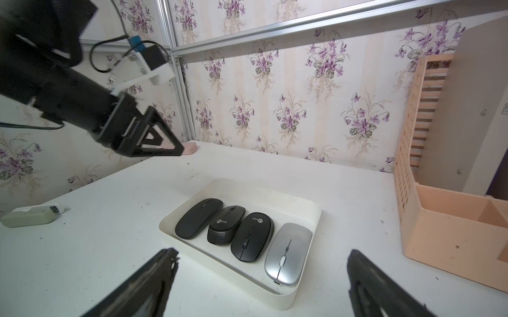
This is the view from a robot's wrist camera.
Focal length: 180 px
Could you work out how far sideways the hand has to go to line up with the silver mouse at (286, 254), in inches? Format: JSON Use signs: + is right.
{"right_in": 1.9}
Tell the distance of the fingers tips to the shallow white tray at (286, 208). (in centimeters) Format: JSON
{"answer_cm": 30.6}
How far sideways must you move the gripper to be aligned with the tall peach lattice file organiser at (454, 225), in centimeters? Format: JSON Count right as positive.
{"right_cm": 25.3}
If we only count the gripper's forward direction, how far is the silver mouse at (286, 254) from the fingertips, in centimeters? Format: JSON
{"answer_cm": 12.4}
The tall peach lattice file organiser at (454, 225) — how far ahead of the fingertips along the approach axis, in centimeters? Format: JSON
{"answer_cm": 10.7}
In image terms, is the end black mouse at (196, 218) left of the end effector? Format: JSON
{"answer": true}
